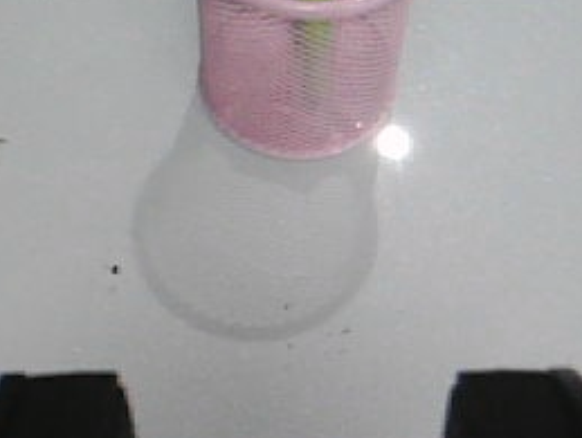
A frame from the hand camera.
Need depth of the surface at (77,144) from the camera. ~43.4 centimeters
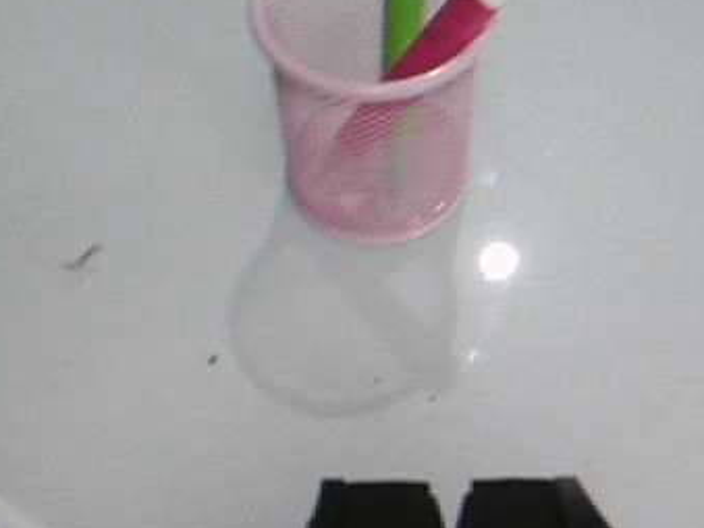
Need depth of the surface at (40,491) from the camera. ~38.2 centimeters
